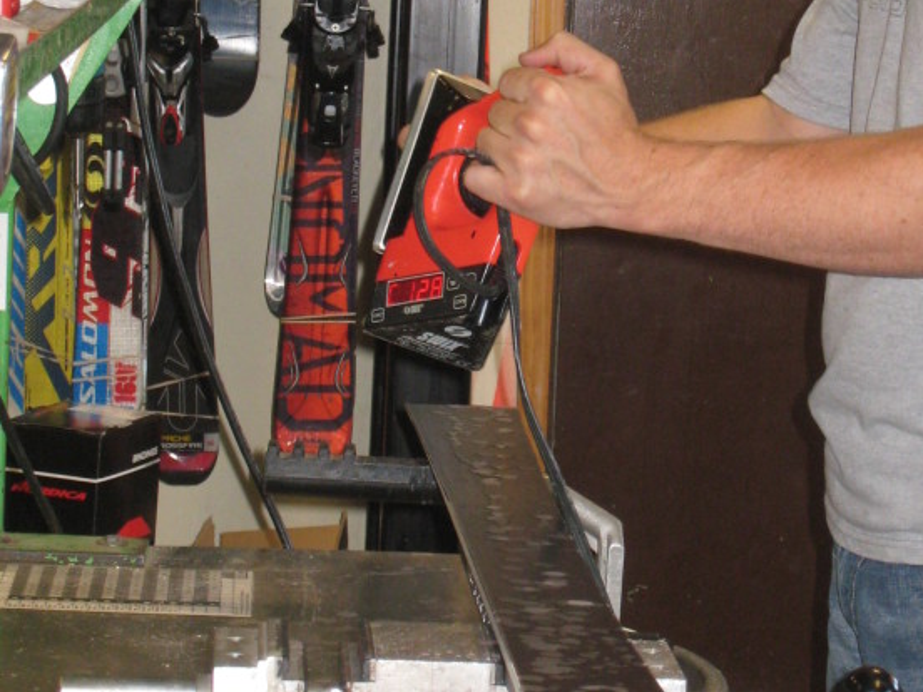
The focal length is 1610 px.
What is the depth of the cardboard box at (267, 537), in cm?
310.0
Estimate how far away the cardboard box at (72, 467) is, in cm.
218.9
